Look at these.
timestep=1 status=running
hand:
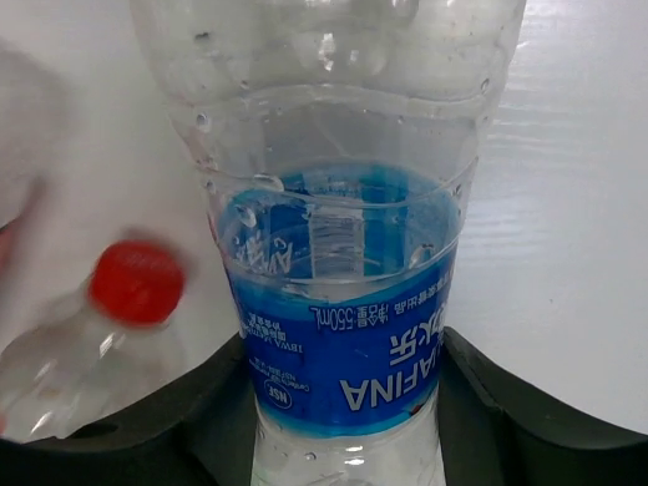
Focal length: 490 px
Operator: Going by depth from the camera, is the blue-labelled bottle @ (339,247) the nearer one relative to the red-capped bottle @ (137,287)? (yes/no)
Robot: Yes
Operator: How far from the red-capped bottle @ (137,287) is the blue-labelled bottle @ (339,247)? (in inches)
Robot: 3.7 in
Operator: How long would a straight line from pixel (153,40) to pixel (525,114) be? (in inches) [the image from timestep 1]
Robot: 4.5 in
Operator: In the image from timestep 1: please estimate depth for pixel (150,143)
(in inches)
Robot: 6.6 in
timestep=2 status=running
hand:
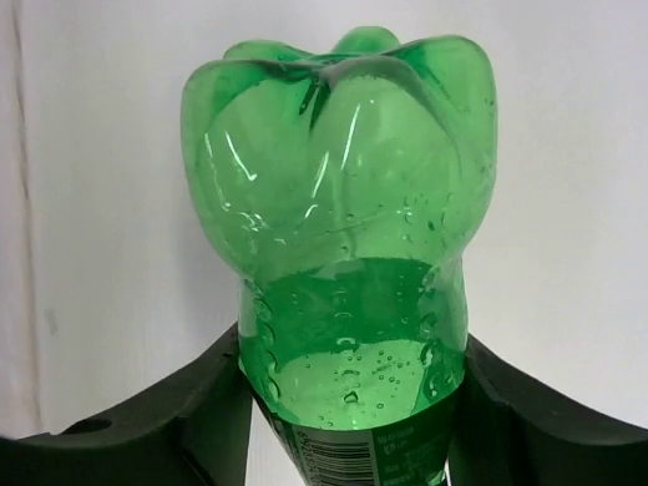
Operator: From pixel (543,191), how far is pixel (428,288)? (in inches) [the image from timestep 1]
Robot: 3.3 in
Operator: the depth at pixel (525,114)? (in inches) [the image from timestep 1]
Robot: 6.0 in
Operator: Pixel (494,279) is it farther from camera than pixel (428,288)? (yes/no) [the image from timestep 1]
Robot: Yes
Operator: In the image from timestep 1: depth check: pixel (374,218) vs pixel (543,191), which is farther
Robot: Pixel (543,191)
